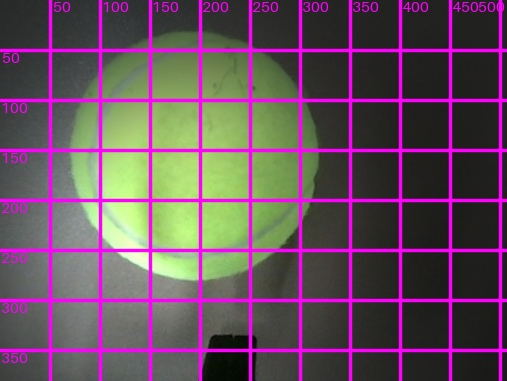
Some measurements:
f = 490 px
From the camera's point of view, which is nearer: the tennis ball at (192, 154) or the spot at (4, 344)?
the tennis ball at (192, 154)

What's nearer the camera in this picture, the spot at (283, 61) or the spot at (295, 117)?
the spot at (295, 117)

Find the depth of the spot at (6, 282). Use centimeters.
16.1 cm

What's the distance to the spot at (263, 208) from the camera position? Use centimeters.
11.2 cm

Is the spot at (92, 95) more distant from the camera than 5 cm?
yep

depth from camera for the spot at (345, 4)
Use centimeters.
16.0 cm

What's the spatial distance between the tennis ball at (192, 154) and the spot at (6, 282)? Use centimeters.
9.7 cm

